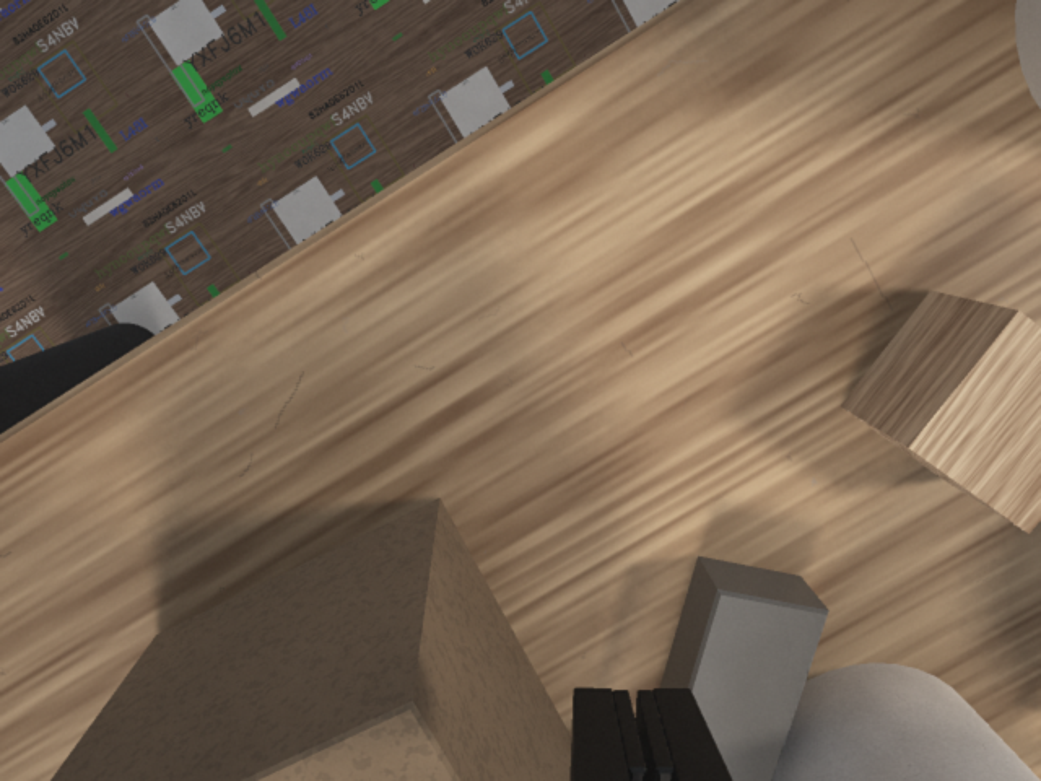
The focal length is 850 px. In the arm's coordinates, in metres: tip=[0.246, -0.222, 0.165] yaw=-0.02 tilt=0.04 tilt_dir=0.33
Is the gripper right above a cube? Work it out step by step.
Cube: at (963, 401)
Going straight down, the gripper lands at: (558, 473)
Error right in the picture: about 0.087 m
Error up in the picture: about 0.030 m
Picture right, in the arm's axes = (cos(yaw), sin(yaw)) = (cos(-0.02), sin(-0.02)) = (1.000, -0.020)
Picture up, in the arm's axes = (-sin(yaw), cos(yaw)) = (0.020, 1.000)
Move = error right * picture right + error up * picture up = 0.087 * (1.000, -0.020) + 0.030 * (0.020, 1.000) = (0.088, 0.028) m
Goal = tip + move = (0.246, -0.222) + (0.088, 0.028) = (0.334, -0.194) m
Distance to move = sqrt(0.088^2 + 0.028^2) = 0.092 m
Lined up (within 0.02 m)? 0.092 >= 0.02, so no
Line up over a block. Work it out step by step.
Block: at (745, 658)
Going straight down, the gripper lands at: (558, 473)
Error right in the picture: about 0.049 m
Error up in the picture: about -0.043 m
Picture right, in the arm's axes = (cos(yaw), sin(yaw)) = (cos(-0.02), sin(-0.02)) = (1.000, -0.020)
Picture up, in the arm's axes = (-sin(yaw), cos(yaw)) = (0.020, 1.000)
Move = error right * picture right + error up * picture up = 0.049 * (1.000, -0.020) + (-0.043) * (0.020, 1.000) = (0.048, -0.044) m
Goal = tip + move = (0.246, -0.222) + (0.048, -0.044) = (0.294, -0.266) m
Distance to move = sqrt(0.048^2 + (-0.044)^2) = 0.065 m
Lined up before moving (within 0.02 m)? 0.065 >= 0.02, so no
